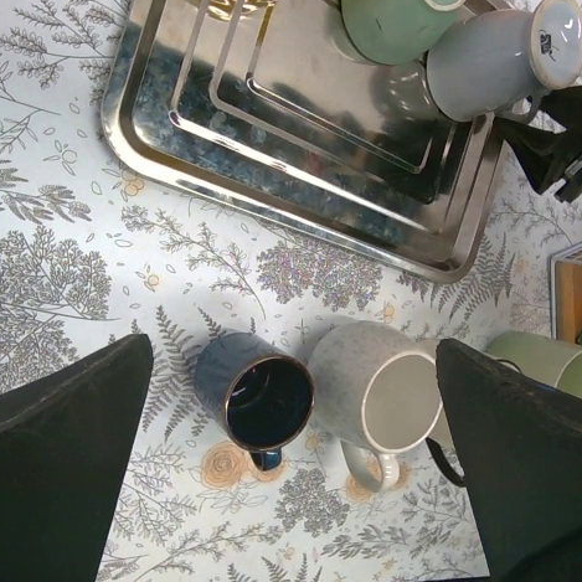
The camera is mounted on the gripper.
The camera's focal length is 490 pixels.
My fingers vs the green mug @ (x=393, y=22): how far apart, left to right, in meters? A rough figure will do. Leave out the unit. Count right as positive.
0.07
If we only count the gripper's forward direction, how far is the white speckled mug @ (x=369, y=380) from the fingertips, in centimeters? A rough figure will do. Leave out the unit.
8
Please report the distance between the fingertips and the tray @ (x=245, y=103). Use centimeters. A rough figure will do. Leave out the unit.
25
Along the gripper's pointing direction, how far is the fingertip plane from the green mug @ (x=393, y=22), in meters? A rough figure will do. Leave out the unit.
0.29
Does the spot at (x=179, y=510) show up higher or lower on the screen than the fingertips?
lower
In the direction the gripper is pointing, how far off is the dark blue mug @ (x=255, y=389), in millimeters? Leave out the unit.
94
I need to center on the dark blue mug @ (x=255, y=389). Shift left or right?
left
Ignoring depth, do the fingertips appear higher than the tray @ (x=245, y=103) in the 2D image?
no
